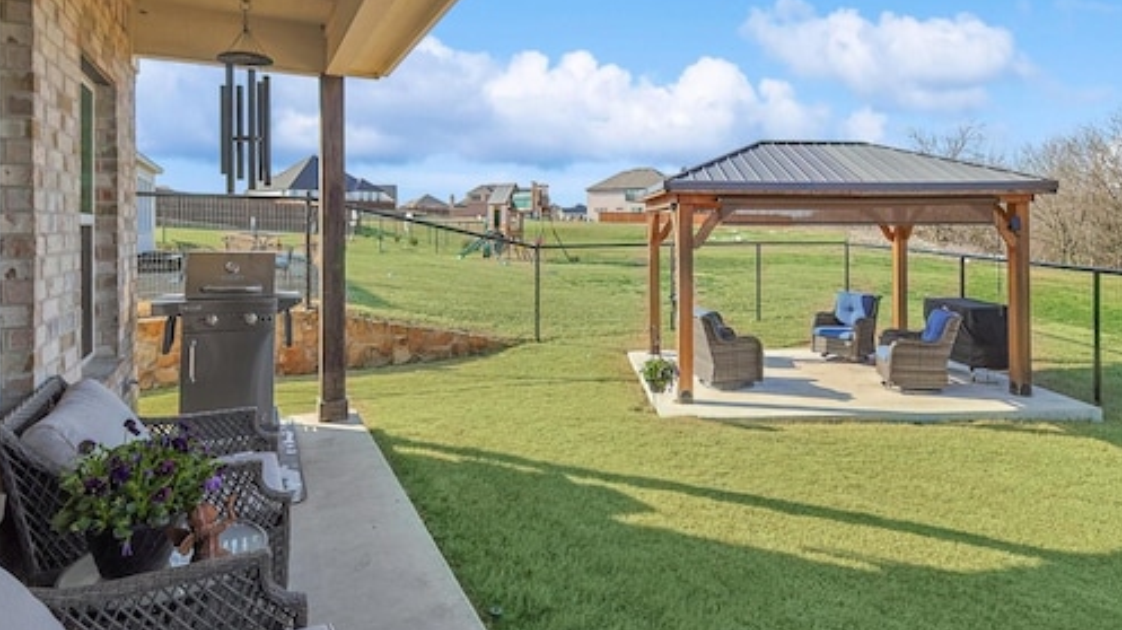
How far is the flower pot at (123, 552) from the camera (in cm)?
200.2
